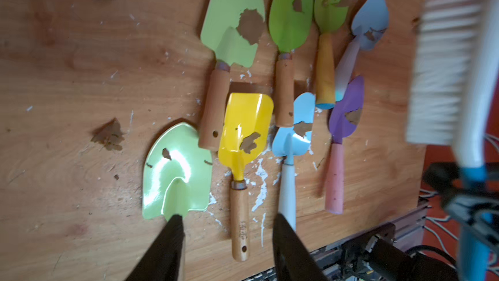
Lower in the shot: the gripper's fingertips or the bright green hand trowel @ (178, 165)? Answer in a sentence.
The gripper's fingertips are lower in the shot.
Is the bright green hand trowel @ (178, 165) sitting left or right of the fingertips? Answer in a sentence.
To grasp the bright green hand trowel @ (178, 165), the jaws have to slide left.
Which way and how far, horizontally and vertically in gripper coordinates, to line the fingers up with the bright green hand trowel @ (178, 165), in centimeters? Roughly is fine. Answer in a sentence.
Aligning the claw with the bright green hand trowel @ (178, 165) in the end effector's frame takes 5 centimeters left and 6 centimeters down.
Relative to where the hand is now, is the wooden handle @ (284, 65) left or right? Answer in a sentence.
The lateral correction needed for the wooden handle @ (284, 65) is to the right.
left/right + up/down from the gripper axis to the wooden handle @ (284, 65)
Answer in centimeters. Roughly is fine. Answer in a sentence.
The alignment correction needed for the wooden handle @ (284, 65) in the tool frame is 8 centimeters right and 3 centimeters up.
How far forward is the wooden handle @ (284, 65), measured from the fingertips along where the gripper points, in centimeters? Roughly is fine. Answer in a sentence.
Counting only the direction the gripper points, the wooden handle @ (284, 65) is ahead of the jaw tips by 18 centimeters.
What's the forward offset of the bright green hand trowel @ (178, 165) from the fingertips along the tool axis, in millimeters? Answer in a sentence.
Only counting the approach direction, the bright green hand trowel @ (178, 165) is forward of the fingertip plane by 105 millimeters.
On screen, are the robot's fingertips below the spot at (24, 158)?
Yes.
